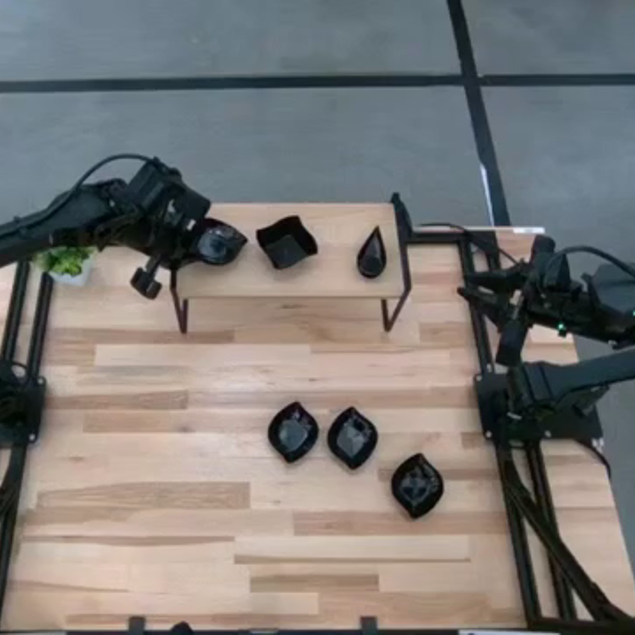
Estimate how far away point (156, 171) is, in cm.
76.6
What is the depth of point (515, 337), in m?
0.684
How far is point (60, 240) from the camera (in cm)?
74.3
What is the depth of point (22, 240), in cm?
70.0
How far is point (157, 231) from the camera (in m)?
0.843
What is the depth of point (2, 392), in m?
0.909
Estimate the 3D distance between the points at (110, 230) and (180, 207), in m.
0.165
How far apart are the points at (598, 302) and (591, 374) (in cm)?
30.7
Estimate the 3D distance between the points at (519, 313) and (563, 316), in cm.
5.0
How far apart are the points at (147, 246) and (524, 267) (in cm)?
53.0
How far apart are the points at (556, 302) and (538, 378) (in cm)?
28.8
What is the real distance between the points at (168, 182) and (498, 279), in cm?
46.9
